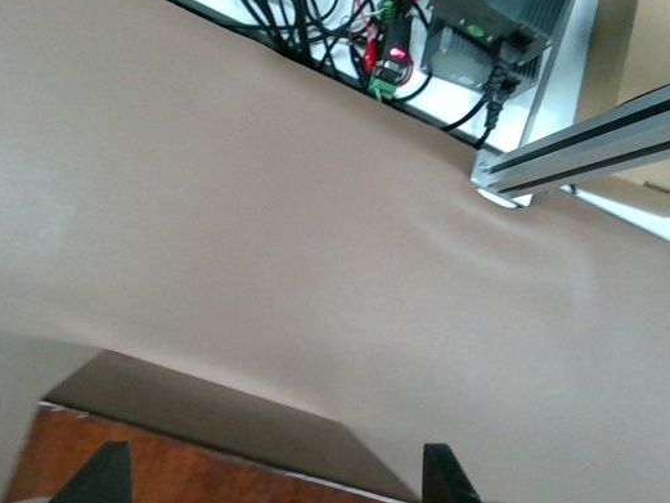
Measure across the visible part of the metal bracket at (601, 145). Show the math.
Physical size ≈ 5.1 cm
Edges: (592, 117), (611, 173)
Apparent size = √((611 − 592)² + (173 − 117)²) = 59 px
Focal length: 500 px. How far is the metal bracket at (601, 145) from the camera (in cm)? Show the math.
Depth = focal length × physical size ÷ apparent size = 500 × 5.1 ÷ 59 = 43.2 cm
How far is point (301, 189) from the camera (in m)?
0.536
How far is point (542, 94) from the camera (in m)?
0.603
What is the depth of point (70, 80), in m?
0.486
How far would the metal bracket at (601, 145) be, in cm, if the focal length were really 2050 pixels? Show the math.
Depth = focal length × physical size ÷ apparent size = 2050 × 5.1 ÷ 59 = 177.2 cm
